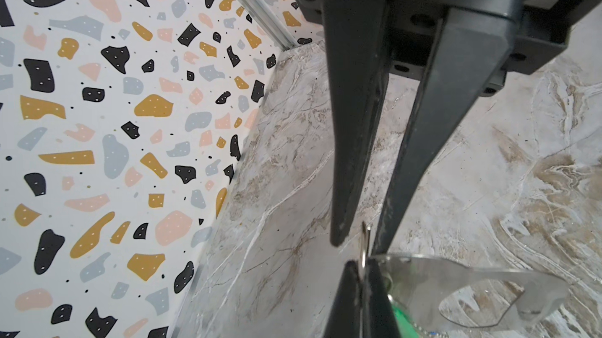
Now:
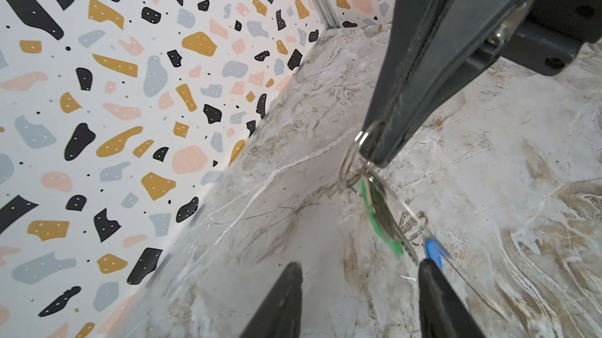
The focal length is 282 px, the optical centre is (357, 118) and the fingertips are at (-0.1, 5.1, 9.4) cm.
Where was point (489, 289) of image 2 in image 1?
[492, 281]
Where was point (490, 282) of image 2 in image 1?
[491, 274]
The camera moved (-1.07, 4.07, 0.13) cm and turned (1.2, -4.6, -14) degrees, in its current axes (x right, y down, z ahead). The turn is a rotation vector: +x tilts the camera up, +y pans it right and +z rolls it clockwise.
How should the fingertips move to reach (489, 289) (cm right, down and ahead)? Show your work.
Match in image 1: (492, 281)
Lens distortion: small
Corrected for the turn = (492, 281) rotated by (-1.2, 4.6, 14) degrees = (476, 327)
Disparity in y = 327 - 289 = 38 px
Pixels from centre = 327 - 118 = 209 px
Depth = (focal length × move down - pixels from centre × move ahead) / disparity = (282 × 4.07 - 209 × 0.13) / 38 = (1147.74 - 27.17) / 38 = 1120.57 / 38 = 29.5 cm
Right of the camera ≈ 13.9 cm
Down from the camera ≈ 16.8 cm
From the fingertips = (right, down, depth) - fingertips = (13.9, 16.8, 29.5) - (-0.1, 5.1, 9.4) = (14.0, 11.7, 20.1) cm
If I closed now, would that point be between the fingertips? no
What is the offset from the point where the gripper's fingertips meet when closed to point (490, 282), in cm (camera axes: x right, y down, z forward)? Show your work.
Match in image 1: (491, 274)
Lens distortion: small
Corrected for the turn = (491, 274) rotated by (-1.2, 4.6, 14) degrees = (476, 320)
Disparity in y = 320 - 282 = 38 px
Pixels from centre = 320 - 118 = 202 px
Depth = (focal length × move down - pixels from centre × move ahead) / disparity = (282 × 4.07 - 202 × 0.13) / 38 = (1147.74 - 26.26) / 38 = 1121.48 / 38 = 29.5 cm
Right of the camera ≈ 13.9 cm
Down from the camera ≈ 16.1 cm
From the fingertips = (right, down, depth) - fingertips = (13.9, 16.1, 29.5) - (-0.1, 5.1, 9.4) = (14.0, 11.0, 20.1) cm
If I closed now, would that point be between the fingertips? no
